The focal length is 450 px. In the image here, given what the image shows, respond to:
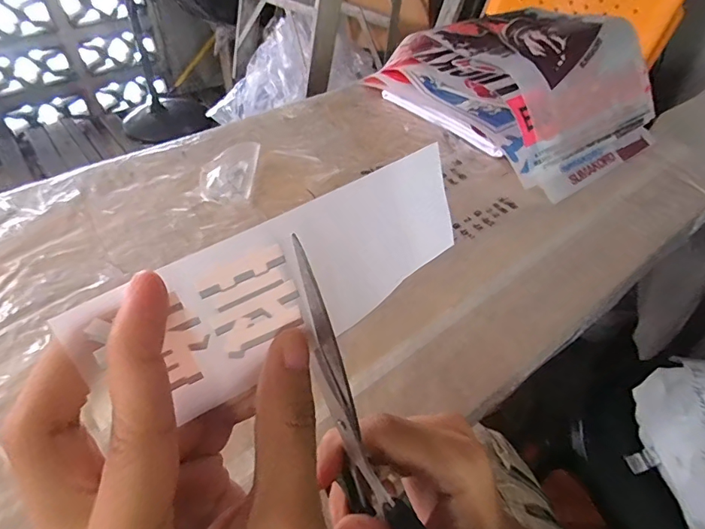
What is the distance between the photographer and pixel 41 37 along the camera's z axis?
201.0cm

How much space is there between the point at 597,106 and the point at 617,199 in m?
0.145

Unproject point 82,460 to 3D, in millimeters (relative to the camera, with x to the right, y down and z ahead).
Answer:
(-76, 55, 128)

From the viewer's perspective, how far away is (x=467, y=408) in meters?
0.390

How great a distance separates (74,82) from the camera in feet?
7.241

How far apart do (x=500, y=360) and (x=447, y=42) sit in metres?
0.457

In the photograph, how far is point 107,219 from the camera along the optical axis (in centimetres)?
53.6

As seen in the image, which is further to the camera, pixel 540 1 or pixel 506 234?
pixel 540 1

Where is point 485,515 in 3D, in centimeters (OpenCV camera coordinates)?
(6.0, 11.2, 20.2)

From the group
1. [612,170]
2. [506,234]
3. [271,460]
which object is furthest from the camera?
[612,170]

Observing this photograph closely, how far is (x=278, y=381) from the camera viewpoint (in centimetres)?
14.8

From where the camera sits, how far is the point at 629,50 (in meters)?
0.649

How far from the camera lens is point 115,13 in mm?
2109

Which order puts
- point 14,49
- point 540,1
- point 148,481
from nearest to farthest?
1. point 148,481
2. point 540,1
3. point 14,49

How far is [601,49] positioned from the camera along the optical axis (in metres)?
0.626

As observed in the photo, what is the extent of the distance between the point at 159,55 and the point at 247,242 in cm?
252.1

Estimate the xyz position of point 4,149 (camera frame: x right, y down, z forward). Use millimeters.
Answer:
(-1573, -519, 2047)

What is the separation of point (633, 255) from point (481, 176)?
0.703ft

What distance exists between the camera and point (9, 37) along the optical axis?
1.949 m

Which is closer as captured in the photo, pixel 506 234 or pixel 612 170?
pixel 506 234

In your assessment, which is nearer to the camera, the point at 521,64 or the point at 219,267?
the point at 219,267

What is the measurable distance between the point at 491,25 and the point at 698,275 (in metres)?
0.542

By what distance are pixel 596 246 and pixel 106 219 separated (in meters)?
0.581
